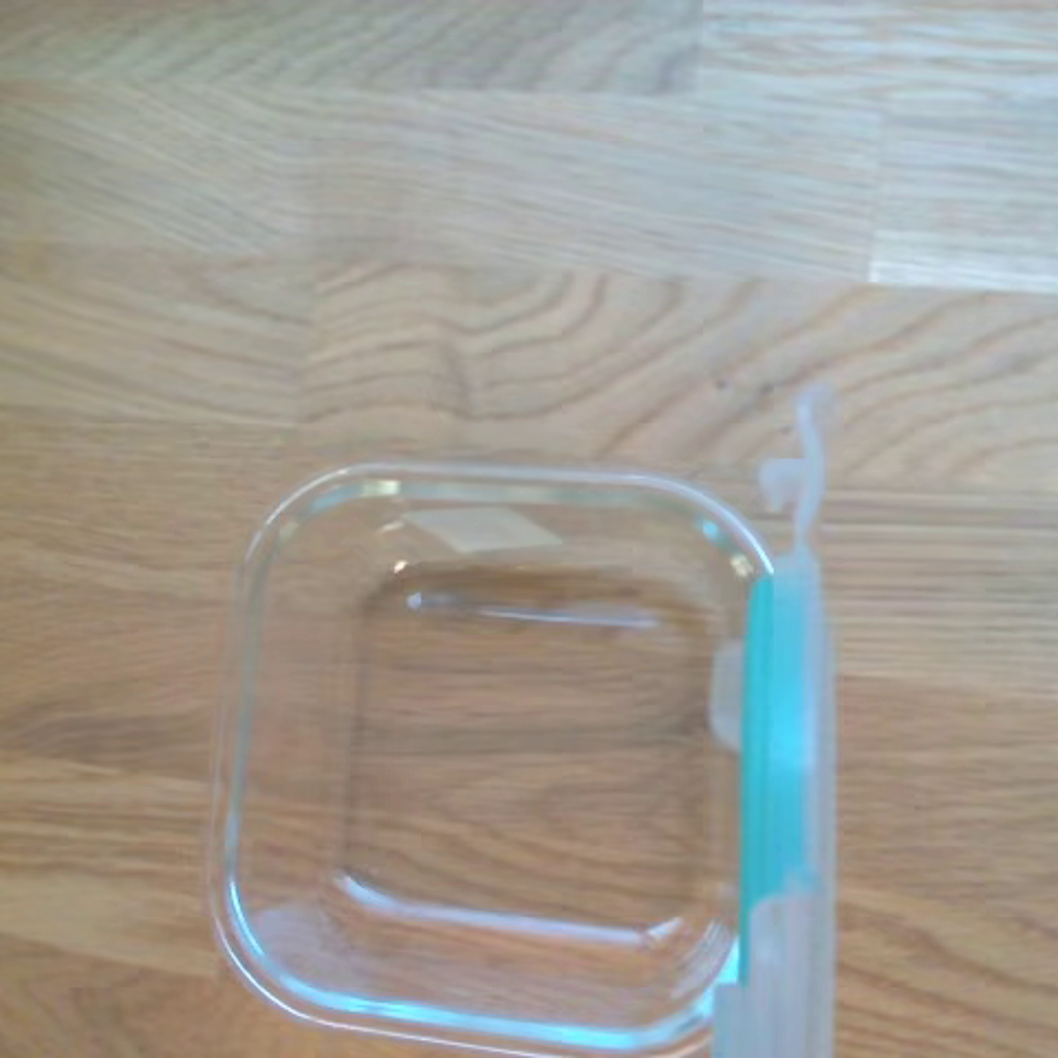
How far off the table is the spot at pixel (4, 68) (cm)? 0.0
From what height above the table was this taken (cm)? 34.7
